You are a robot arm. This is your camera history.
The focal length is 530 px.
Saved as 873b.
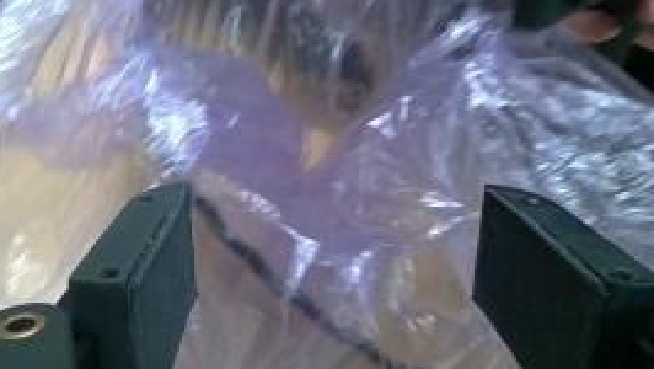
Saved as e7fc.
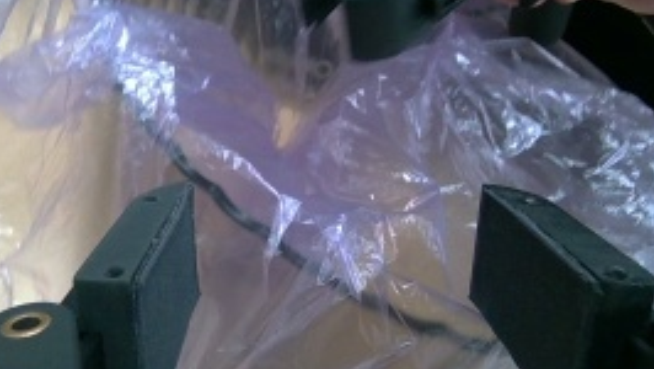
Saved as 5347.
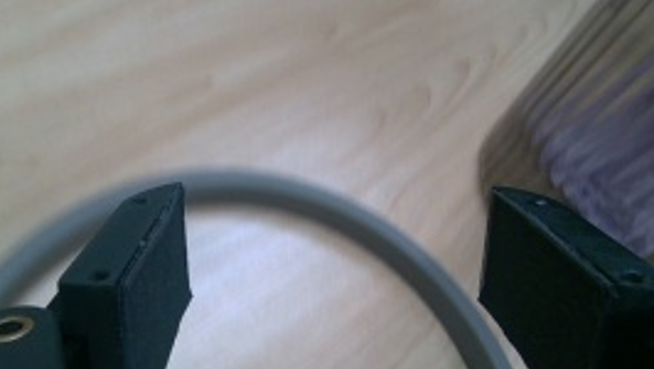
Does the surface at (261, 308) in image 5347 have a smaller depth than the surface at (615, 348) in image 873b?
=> nope
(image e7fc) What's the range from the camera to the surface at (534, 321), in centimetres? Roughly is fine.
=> 7 cm
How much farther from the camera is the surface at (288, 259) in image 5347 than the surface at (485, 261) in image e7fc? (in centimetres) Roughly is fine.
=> 14 cm
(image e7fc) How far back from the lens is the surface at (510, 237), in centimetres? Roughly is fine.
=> 8 cm
